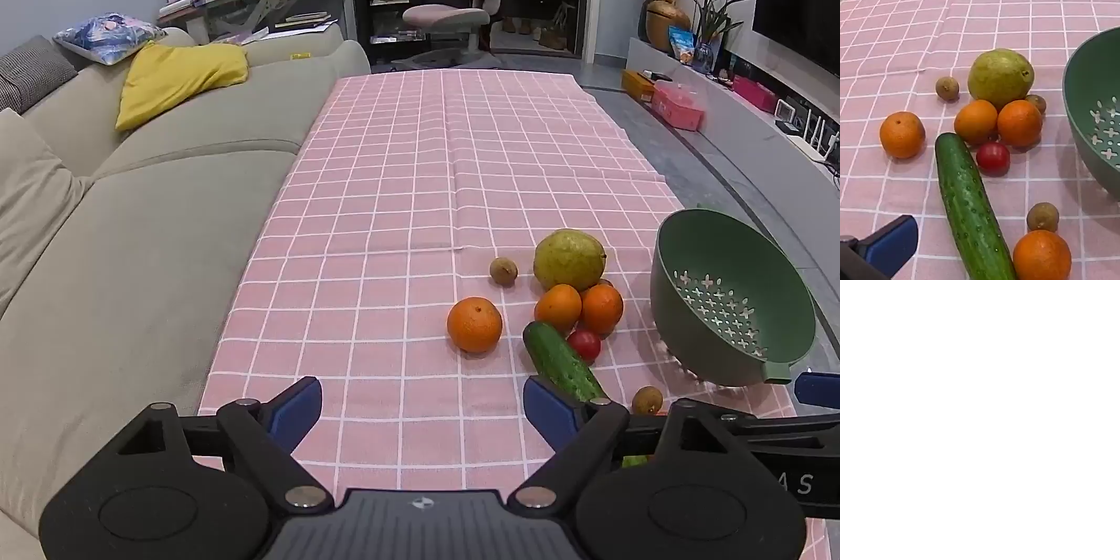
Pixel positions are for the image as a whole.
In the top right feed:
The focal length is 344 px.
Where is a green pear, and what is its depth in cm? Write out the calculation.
Pixel: (1001, 77)
Opposite edges: (971, 65), (1029, 89)
Span in pixels = √((1029 − 971)² + (89 − 65)²) = 63 px
Real span ≈ 6.4 cm
Distance = focal length × real span / span in pixels = 344 × 6.4 / 63 = 34.9 cm
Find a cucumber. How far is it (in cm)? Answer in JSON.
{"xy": [973, 217], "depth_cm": 25.9}
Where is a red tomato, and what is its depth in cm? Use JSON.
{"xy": [992, 158], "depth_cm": 31.2}
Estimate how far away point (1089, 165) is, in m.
0.271
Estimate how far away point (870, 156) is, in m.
0.342
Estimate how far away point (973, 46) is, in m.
0.446
